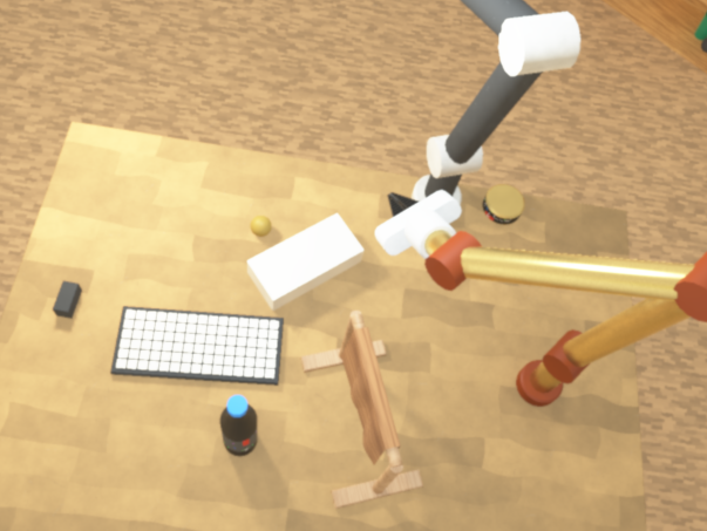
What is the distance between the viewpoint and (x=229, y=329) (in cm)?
140.2

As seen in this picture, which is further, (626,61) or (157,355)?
(626,61)

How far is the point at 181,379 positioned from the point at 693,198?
1.857 metres

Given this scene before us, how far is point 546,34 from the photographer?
1.002 meters

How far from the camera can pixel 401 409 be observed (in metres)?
1.391

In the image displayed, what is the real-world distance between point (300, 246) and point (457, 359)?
37.3cm

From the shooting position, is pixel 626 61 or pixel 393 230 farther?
pixel 626 61

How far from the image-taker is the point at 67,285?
1.387m

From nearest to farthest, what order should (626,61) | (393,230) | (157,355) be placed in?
(393,230) → (157,355) → (626,61)

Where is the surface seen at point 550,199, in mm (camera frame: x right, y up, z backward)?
(430, 144, -1631)

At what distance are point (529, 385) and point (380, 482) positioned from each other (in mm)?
357

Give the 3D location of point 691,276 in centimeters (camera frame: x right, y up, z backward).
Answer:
(41.3, -1.3, -91.4)

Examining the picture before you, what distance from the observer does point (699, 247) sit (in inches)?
93.77

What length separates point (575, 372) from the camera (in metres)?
1.250

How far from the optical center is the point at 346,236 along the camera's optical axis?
1.474 metres

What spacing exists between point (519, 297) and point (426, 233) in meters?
0.421

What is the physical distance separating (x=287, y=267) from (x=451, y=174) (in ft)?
1.183

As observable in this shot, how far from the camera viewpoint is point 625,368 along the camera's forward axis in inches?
58.17

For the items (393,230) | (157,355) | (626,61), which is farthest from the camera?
(626,61)

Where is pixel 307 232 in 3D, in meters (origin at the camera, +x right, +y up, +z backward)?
(-0.090, 0.065, -1.467)

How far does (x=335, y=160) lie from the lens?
2371 mm

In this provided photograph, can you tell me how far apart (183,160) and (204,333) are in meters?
0.398
